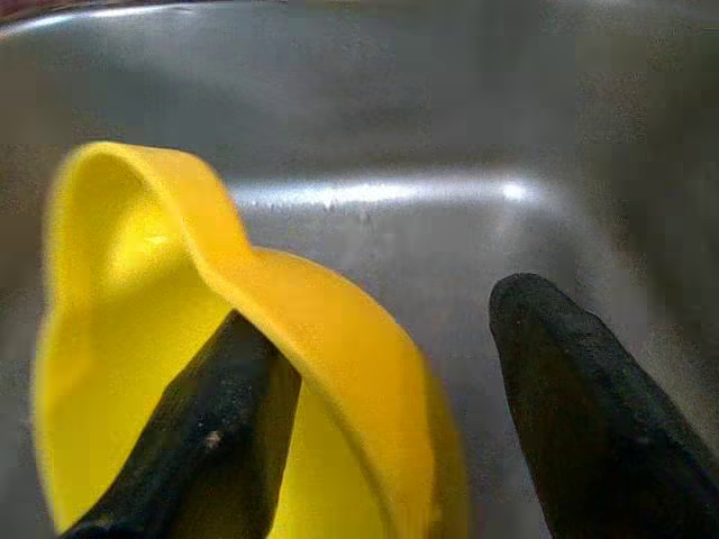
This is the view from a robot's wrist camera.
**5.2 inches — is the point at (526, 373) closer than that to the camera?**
yes

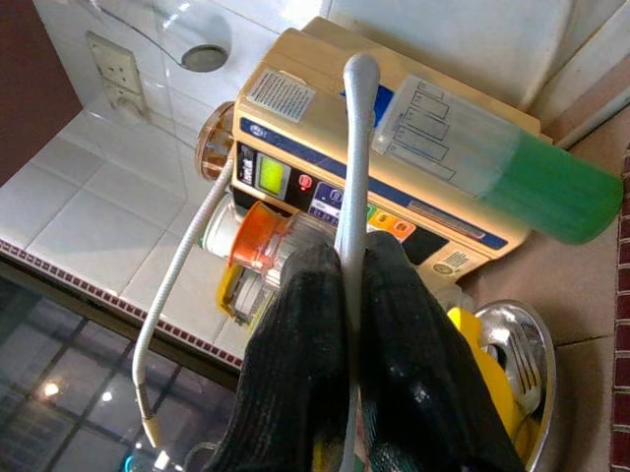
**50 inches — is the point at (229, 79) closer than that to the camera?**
yes

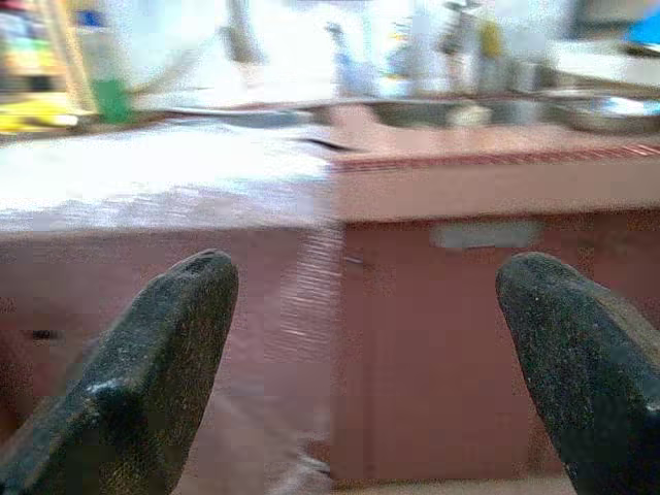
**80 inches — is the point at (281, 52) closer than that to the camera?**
yes

